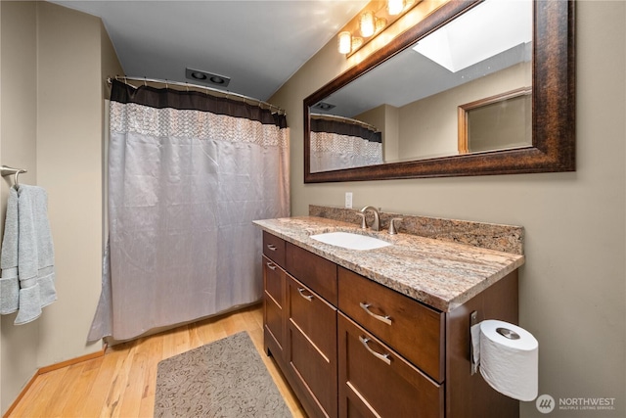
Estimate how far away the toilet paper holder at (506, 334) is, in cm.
61.9
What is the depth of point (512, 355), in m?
0.559
